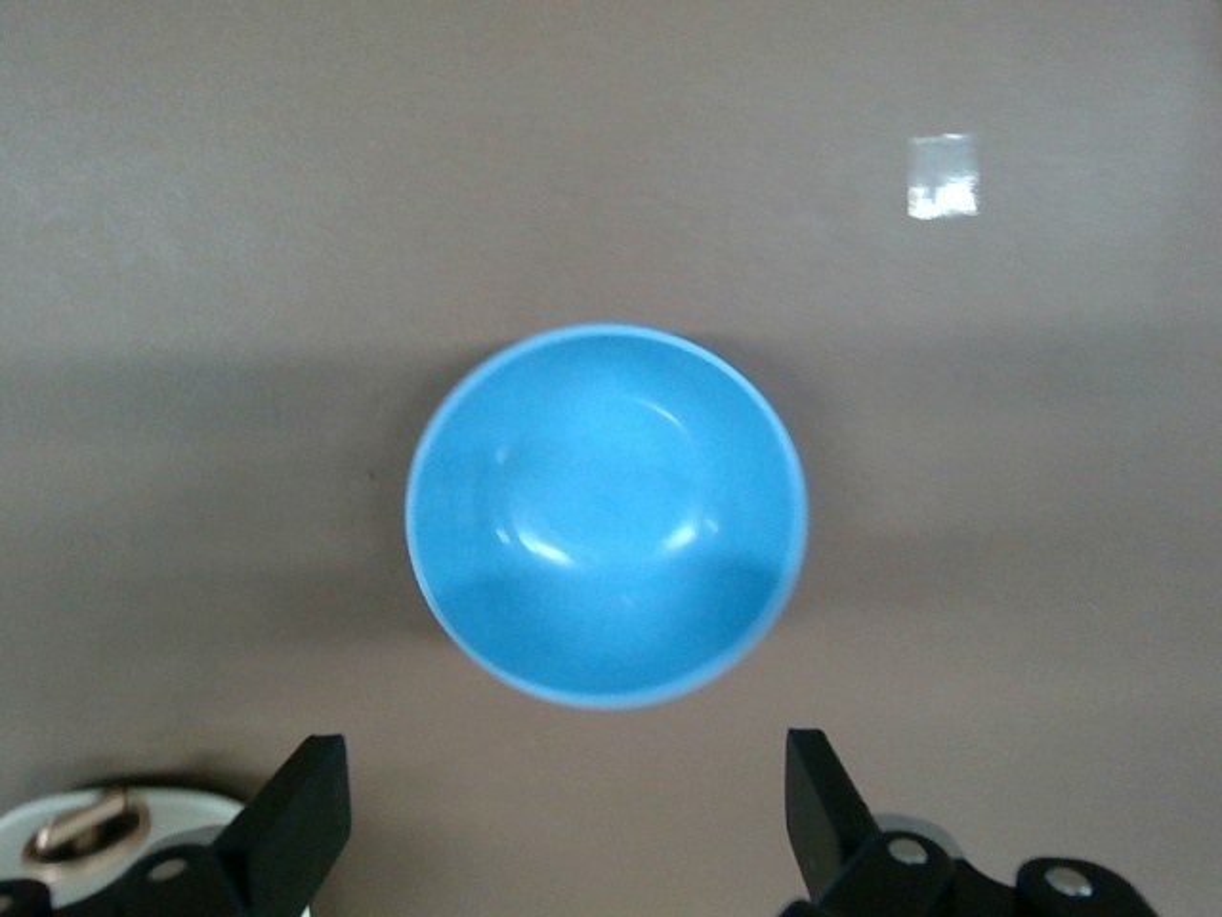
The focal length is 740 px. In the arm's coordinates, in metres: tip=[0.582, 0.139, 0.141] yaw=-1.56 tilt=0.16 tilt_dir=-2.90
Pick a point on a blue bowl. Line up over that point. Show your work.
Blue bowl: at (608, 495)
Where the gripper would land: (578, 540)
Offset right in the picture ≈ 0.012 m
Offset up in the picture ≈ 0.018 m
Picture right, in the arm's axes = (cos(yaw), sin(yaw)) = (cos(-1.56), sin(-1.56)) = (0.011, -1.000)
Picture up, in the arm's axes = (-sin(yaw), cos(yaw)) = (1.000, 0.011)
Move = offset right × picture right + offset up × picture up = 0.012 × (0.011, -1.000) + 0.018 × (1.000, 0.011) = (0.018, -0.012) m
New position = tip + move = (0.582, 0.139) + (0.018, -0.012) = (0.600, 0.127) m
Length of the move = √(0.018² + (-0.012)²) = 0.022 m
Lined up already (within 0.02 m)? 0.022 ≥ 0.02, so no
